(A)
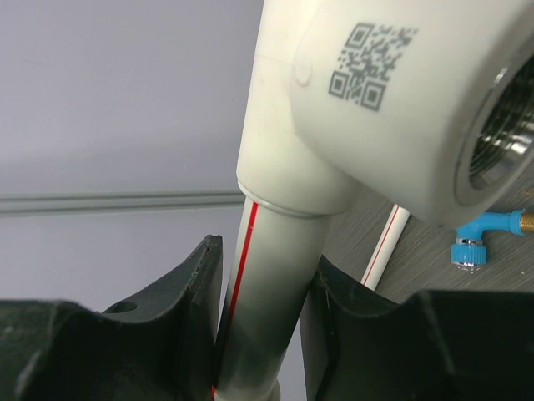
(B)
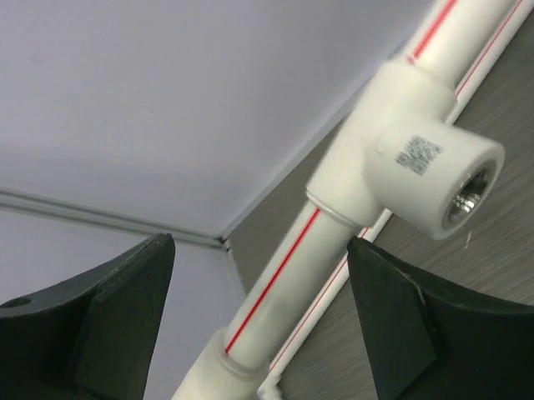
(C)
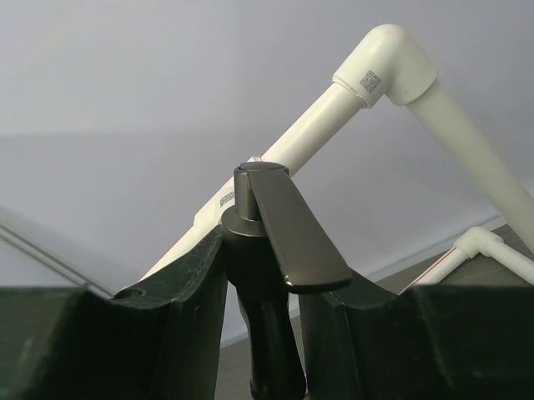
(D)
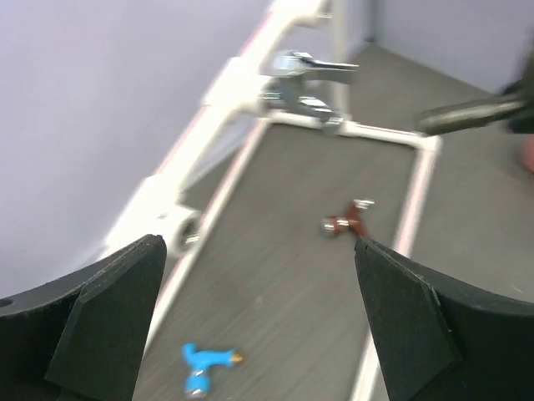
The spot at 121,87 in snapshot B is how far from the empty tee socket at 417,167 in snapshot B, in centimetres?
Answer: 51.7 cm
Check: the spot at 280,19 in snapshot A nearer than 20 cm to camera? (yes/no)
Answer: Yes
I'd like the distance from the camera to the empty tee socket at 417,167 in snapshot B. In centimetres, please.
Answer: 10.6 cm
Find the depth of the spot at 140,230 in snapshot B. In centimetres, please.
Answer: 71.6 cm
